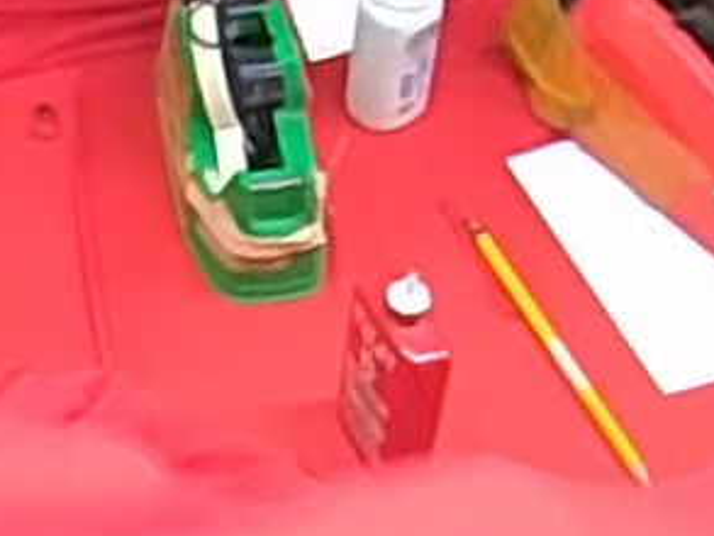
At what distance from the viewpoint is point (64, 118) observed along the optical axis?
0.949 meters

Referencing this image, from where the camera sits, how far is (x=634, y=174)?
0.951m

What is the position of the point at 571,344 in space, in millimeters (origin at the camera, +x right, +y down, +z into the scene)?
(103, 37, 877)

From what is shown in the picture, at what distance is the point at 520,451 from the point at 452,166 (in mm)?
181

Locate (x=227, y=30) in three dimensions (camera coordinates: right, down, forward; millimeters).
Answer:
(-65, -119, 889)

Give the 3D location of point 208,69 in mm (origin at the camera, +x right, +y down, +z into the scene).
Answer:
(-73, -97, 868)

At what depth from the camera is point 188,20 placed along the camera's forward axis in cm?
87.8

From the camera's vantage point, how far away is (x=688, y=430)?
33.58 inches

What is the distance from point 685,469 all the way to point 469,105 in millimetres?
249

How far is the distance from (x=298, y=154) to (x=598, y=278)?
16.3 centimetres

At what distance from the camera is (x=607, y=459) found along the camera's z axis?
0.836m

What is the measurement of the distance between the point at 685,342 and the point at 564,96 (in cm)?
16.0

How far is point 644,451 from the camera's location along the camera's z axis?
83.7 centimetres

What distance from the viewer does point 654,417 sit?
33.43 inches

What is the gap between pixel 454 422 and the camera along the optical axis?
86.1cm

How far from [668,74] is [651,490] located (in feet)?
0.720

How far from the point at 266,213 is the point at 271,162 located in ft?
0.140

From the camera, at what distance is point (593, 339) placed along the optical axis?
877 millimetres
